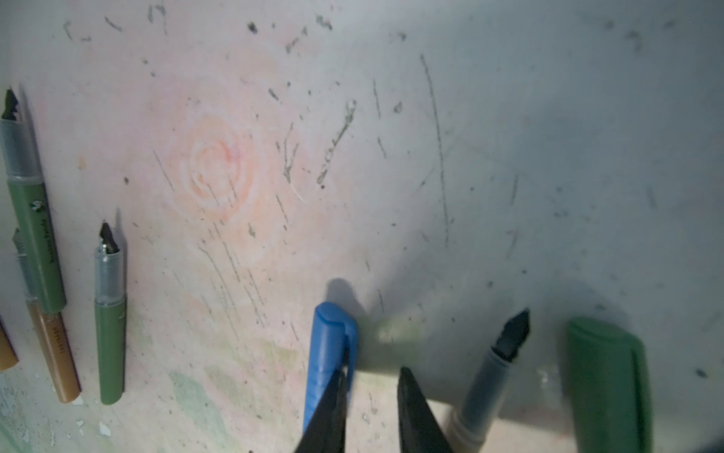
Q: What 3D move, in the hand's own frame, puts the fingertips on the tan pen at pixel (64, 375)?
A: Left 21.5 centimeters, down 7.5 centimeters and forward 5.6 centimeters.
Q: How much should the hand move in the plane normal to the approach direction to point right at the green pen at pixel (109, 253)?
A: Left 13.0 centimeters and up 2.3 centimeters.
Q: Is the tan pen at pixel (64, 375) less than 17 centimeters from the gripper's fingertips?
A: No.
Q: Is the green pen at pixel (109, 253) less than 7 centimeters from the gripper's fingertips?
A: No.
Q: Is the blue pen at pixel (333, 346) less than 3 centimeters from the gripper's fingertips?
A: Yes.
